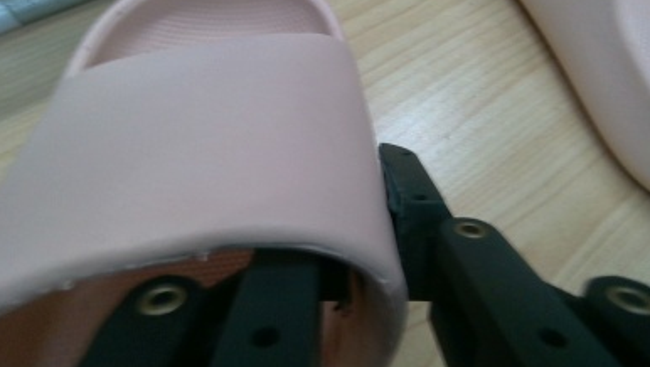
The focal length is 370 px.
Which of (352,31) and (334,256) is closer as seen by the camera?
(334,256)

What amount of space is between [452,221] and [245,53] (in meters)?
0.064

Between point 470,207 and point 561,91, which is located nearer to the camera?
point 470,207

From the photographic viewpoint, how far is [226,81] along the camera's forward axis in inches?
3.34

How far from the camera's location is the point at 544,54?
0.575 ft

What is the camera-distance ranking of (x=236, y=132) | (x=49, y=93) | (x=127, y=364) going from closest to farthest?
(x=127, y=364)
(x=236, y=132)
(x=49, y=93)

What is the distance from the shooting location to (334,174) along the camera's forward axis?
0.074 meters

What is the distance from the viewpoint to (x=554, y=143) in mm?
155

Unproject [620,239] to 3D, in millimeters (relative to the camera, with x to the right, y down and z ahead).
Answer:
(116, 22, 139)

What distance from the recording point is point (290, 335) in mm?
51

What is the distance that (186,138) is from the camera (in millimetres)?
75

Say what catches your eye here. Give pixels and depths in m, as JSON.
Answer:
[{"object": "strap", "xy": [199, 138], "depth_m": 0.074}]

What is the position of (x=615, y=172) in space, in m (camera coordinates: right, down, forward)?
(0.124, -0.005, 0.151)

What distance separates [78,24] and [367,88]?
135mm

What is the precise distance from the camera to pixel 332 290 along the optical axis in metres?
0.071

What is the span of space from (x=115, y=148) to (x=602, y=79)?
0.180 metres

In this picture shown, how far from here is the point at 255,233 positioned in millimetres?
63

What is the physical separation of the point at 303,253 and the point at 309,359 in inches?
0.85
